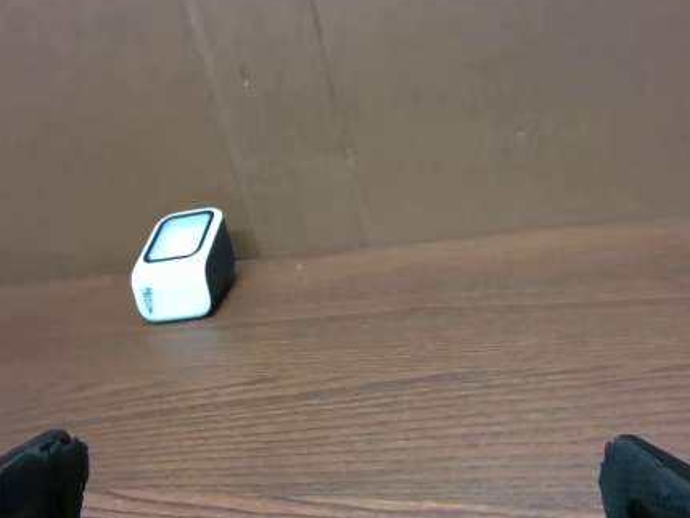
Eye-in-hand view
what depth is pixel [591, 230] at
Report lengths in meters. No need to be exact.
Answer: 0.56 meters
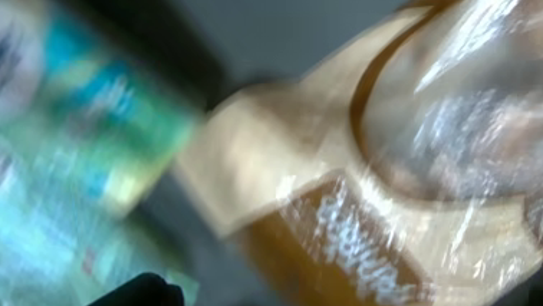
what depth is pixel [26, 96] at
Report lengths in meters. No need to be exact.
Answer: 0.17 meters
